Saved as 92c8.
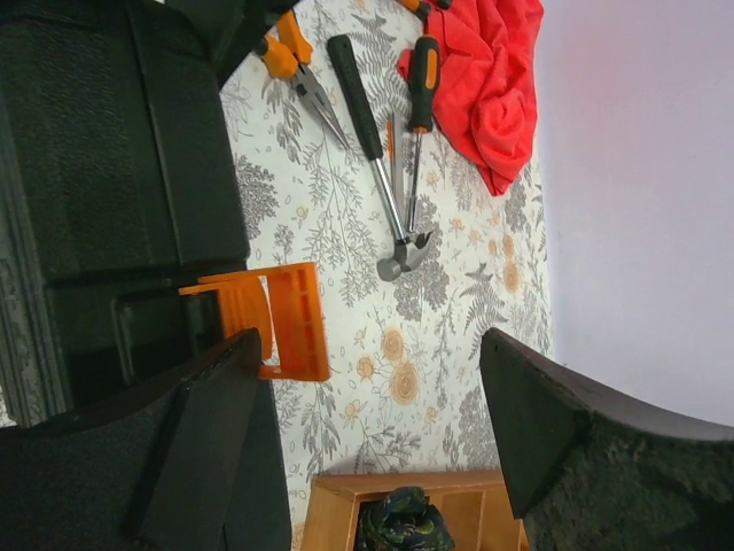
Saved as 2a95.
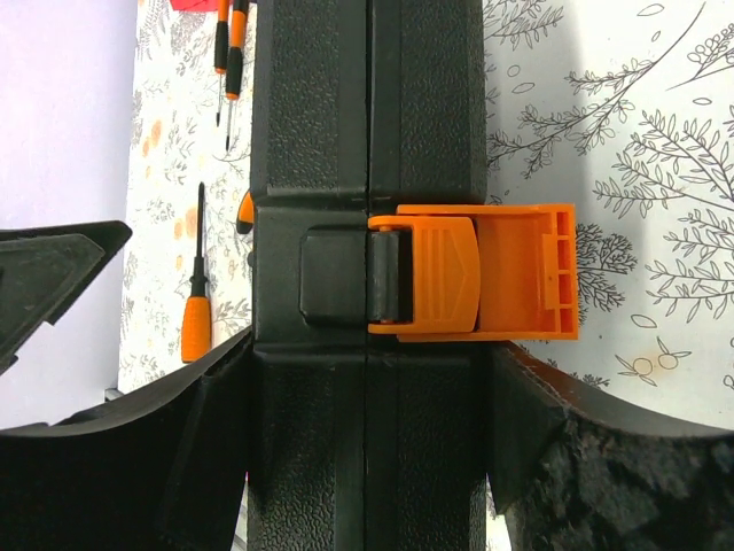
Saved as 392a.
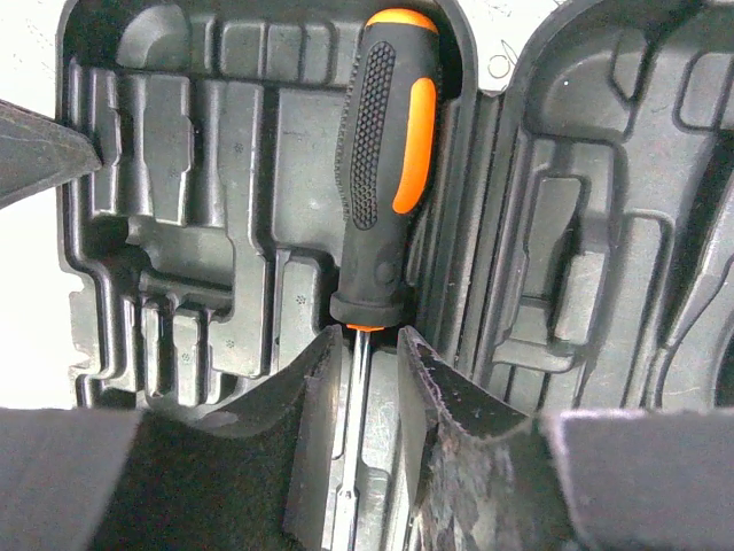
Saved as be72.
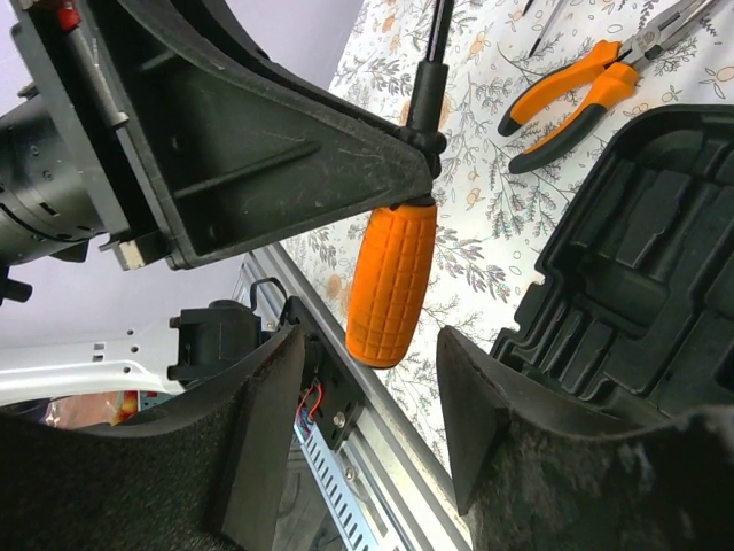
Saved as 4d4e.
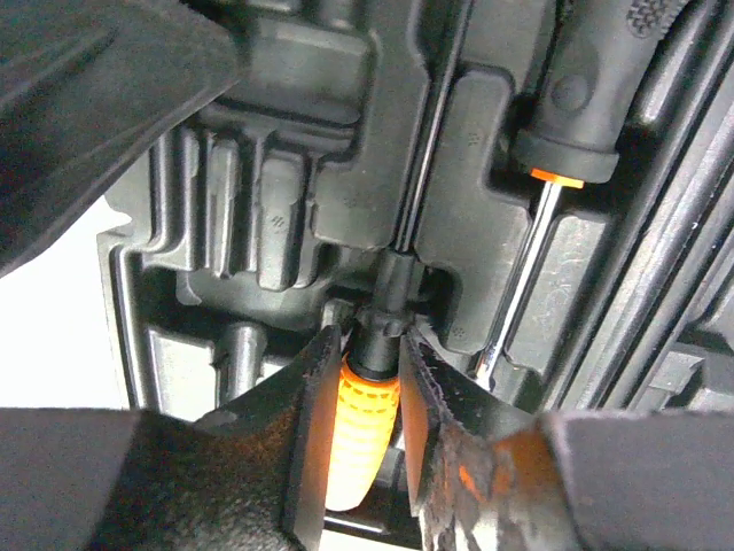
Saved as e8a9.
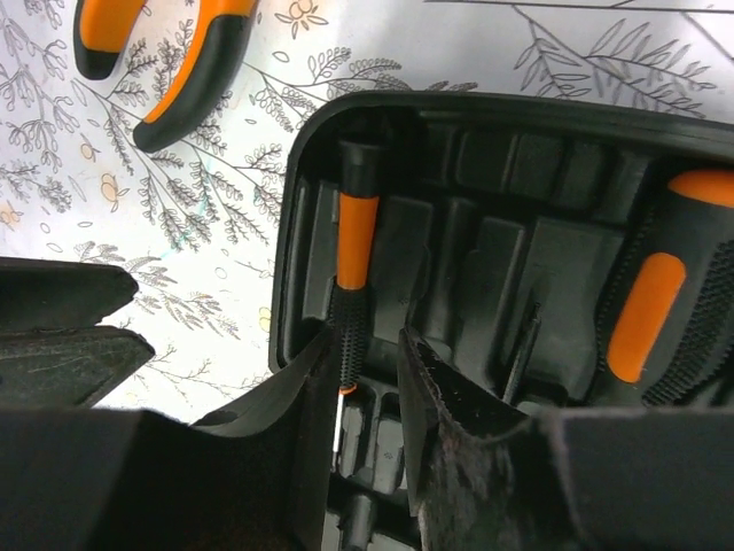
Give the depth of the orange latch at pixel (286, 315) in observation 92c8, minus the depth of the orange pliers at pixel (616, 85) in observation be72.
-12.1 cm
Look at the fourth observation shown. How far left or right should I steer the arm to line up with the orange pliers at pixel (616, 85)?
14.6 cm right
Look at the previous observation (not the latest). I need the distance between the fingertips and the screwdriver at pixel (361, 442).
approx. 3.4 cm
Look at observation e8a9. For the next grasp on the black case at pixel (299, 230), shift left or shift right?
left
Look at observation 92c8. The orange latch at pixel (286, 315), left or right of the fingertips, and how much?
2.6 cm left
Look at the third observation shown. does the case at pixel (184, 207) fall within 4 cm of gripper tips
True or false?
false
